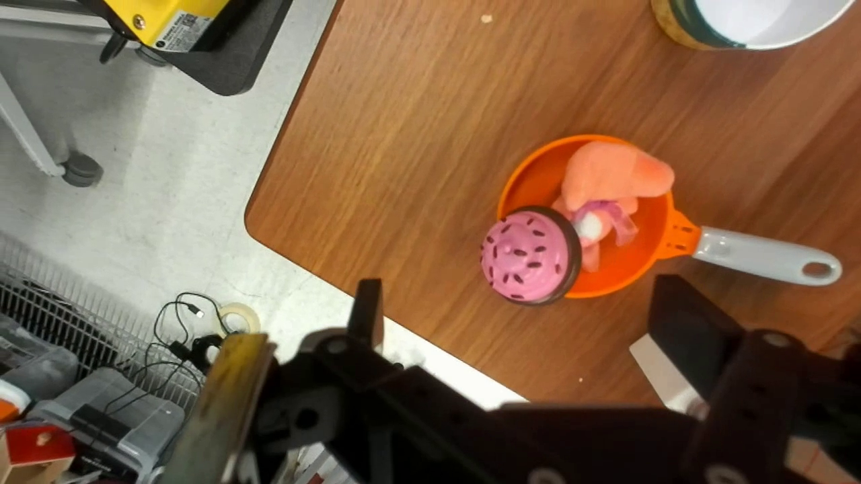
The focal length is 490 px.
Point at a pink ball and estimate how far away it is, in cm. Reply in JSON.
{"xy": [525, 255], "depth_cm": 22.2}
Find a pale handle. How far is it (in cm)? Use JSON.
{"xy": [766, 255], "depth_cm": 23.9}
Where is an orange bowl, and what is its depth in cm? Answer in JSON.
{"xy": [609, 286], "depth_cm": 26.9}
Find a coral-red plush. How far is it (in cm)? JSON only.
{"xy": [609, 175], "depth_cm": 23.1}
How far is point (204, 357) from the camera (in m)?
1.30
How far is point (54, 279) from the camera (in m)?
1.32
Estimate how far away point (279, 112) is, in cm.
107.0
